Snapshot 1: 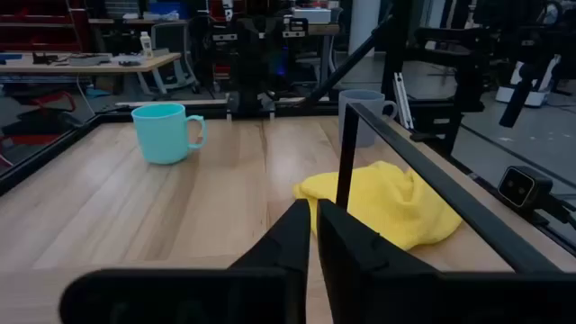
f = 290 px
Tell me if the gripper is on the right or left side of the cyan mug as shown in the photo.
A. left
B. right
B.
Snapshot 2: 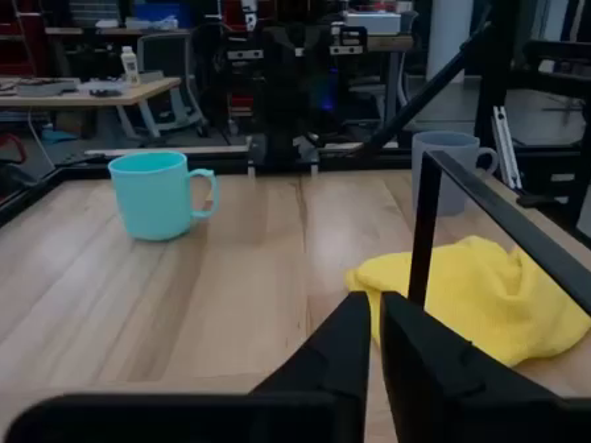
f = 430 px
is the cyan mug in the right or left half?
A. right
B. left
B.
